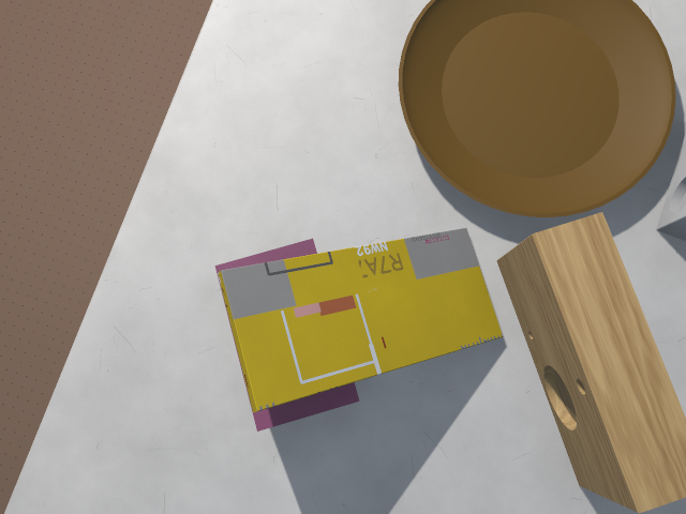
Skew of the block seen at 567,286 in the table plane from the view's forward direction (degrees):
18
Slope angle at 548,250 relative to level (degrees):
0
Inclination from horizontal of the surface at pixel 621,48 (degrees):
23
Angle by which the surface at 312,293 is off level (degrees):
28
